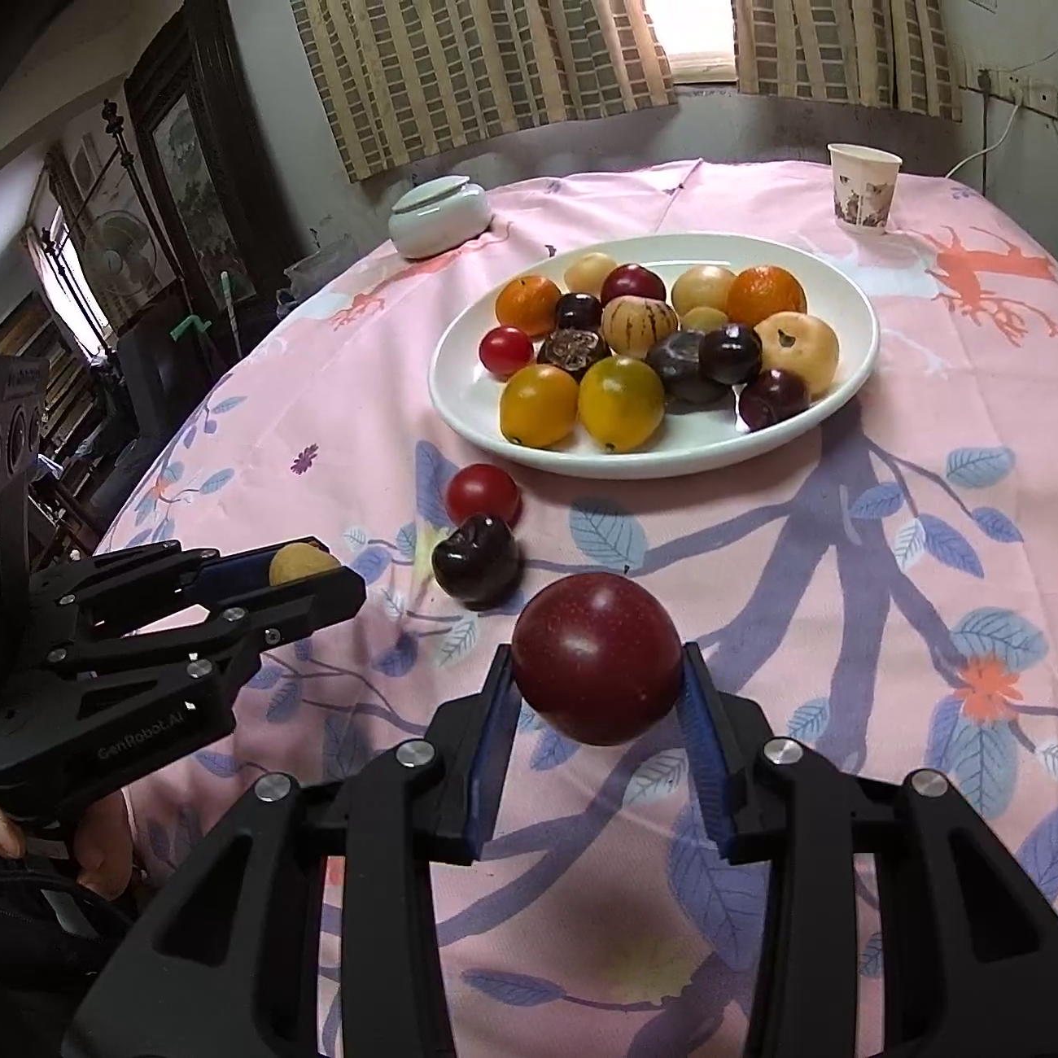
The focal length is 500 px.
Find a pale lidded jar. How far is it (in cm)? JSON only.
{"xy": [439, 214], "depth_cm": 49.9}
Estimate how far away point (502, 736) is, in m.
0.10
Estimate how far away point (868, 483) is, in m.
0.19
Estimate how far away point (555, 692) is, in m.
0.11
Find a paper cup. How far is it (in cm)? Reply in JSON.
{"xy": [863, 188], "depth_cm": 32.7}
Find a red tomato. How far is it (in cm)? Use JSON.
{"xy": [483, 493], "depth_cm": 20.7}
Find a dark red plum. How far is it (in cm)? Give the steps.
Location: (598, 657)
Edges: (541, 715), (656, 599)
Size in the image = √((656 − 541)² + (715 − 599)²) = 163 px
Real size ≈ 3.8 cm
Distance = focal length × real size / size in the image = 500 × 3.8 / 163 = 11.7 cm
